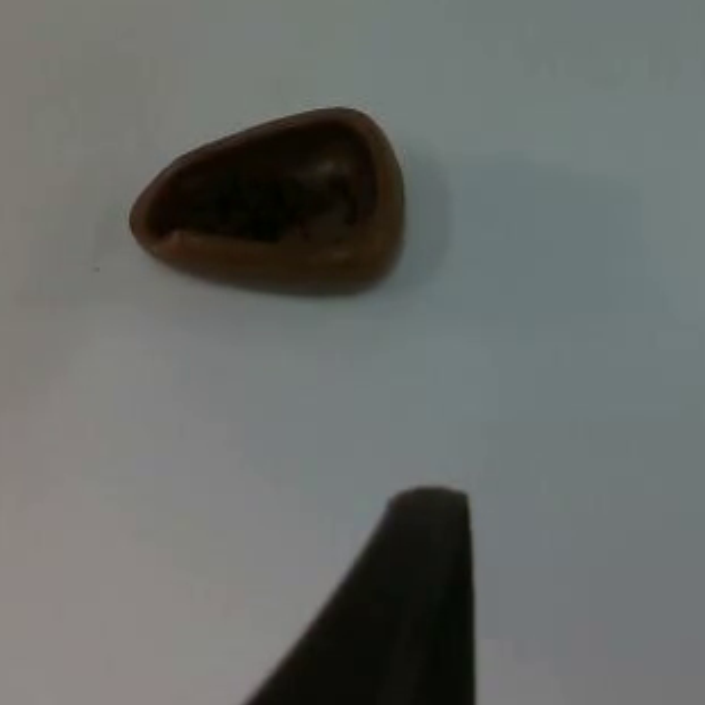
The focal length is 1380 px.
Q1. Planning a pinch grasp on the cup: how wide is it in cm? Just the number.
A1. 9.3

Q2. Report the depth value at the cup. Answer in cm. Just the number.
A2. 50.2

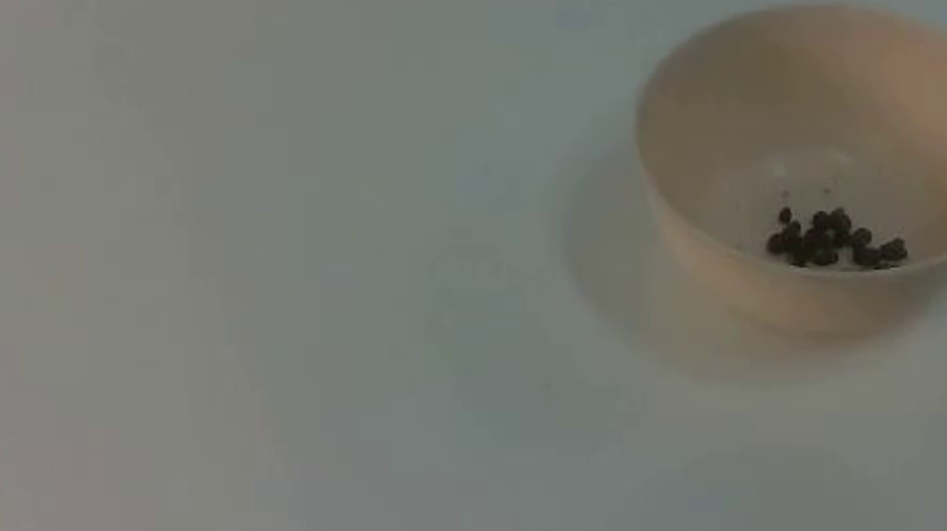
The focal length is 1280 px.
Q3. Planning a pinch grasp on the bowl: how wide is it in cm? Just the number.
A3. 14.0

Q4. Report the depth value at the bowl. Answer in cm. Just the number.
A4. 54.4

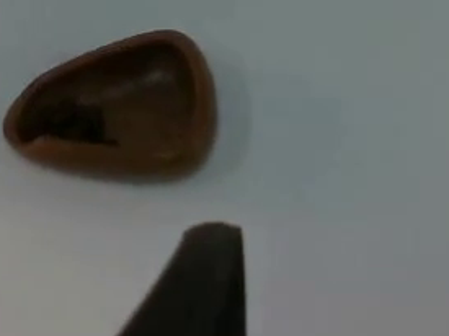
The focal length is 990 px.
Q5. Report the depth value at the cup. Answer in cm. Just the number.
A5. 46.8

